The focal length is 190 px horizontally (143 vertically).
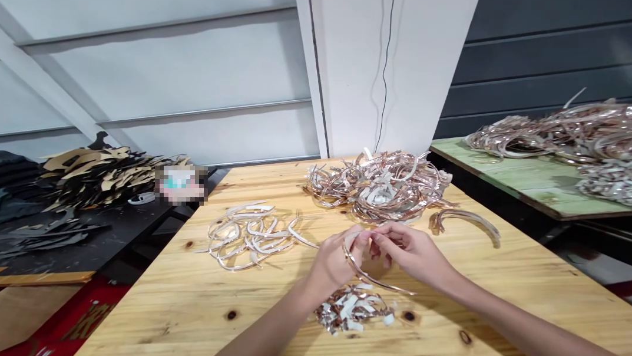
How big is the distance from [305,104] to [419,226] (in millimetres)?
644

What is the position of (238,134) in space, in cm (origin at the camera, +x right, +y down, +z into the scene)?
(-40.2, -29.8, 98.7)

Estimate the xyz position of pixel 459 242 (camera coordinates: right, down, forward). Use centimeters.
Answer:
(28.9, 17.2, 36.4)

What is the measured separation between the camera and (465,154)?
2.274ft

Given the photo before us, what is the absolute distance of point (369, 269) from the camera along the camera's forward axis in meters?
0.318

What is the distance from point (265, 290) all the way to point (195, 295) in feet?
0.408

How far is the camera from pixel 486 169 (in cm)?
58.1

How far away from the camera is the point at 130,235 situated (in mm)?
450

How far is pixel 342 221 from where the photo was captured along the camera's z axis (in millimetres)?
451

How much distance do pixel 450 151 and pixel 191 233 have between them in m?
0.941

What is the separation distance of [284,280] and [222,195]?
1.456 ft

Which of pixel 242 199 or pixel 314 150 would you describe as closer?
pixel 242 199

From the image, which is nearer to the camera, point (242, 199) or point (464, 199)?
point (464, 199)

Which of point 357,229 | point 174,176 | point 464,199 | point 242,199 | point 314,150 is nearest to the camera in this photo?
point 357,229

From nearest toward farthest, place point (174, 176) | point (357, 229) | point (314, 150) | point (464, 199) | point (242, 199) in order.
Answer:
point (357, 229)
point (464, 199)
point (242, 199)
point (174, 176)
point (314, 150)

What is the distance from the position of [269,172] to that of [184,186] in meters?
0.304

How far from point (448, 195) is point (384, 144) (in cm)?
41.0

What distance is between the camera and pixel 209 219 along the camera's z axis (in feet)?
1.667

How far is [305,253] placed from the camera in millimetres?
371

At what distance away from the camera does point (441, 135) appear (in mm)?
1052

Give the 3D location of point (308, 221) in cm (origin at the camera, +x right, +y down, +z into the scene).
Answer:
(-1.9, 14.7, 46.2)

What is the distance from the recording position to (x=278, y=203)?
542 millimetres

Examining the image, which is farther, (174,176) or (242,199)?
(174,176)
